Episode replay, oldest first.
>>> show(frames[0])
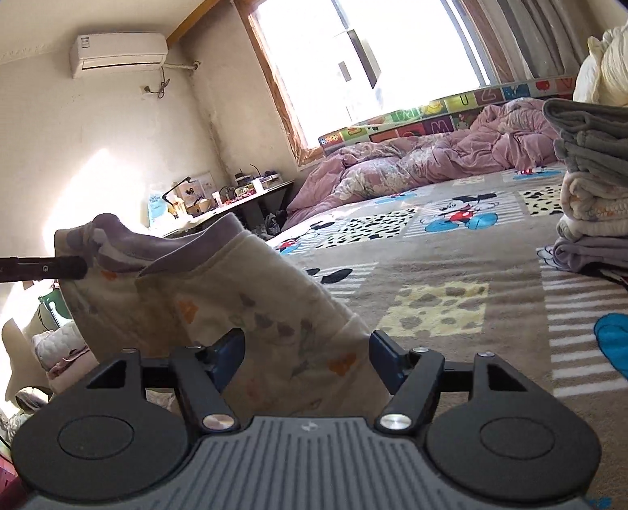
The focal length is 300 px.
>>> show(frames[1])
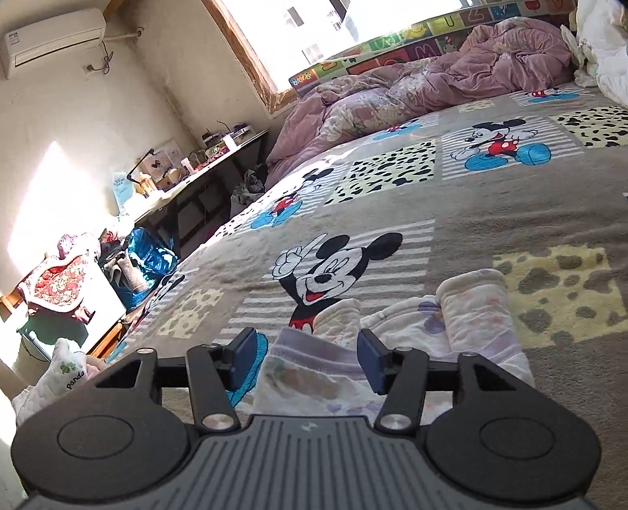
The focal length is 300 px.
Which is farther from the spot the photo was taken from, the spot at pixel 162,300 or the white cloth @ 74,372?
the spot at pixel 162,300
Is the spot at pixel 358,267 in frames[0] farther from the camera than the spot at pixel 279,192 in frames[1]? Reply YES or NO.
NO
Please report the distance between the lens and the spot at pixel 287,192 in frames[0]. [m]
2.24 meters
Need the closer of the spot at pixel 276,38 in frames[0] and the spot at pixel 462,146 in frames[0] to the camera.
the spot at pixel 462,146 in frames[0]
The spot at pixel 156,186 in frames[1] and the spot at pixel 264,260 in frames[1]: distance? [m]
1.48 meters
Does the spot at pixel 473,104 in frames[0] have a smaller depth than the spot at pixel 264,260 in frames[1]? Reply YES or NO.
NO
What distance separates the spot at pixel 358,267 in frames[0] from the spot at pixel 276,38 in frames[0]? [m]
2.09 meters
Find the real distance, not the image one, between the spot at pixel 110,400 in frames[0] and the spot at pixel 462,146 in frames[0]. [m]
1.57 meters
